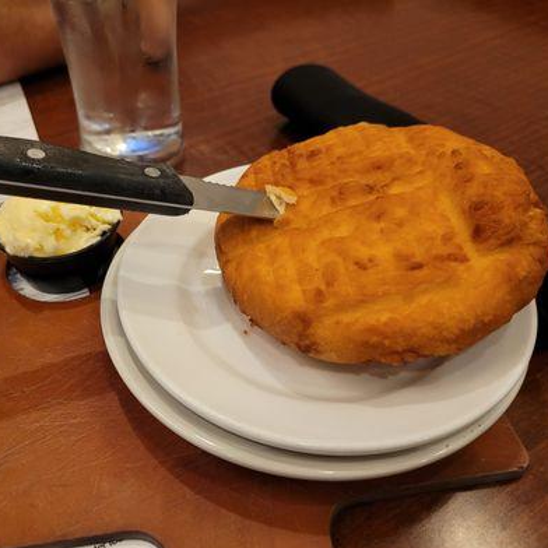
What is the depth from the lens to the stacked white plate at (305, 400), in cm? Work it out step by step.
Edges: (102, 293), (511, 403)
True size parallel to the image plane ~ 16.3 cm
Size in the image = sqrt((511 - 102)**2 + (403 - 293)**2) = 424 px
Focal length ~ 580 px
Distance from the camera = focal length * true size / size in the image = 580 * 16.3 / 424 = 22.3 cm
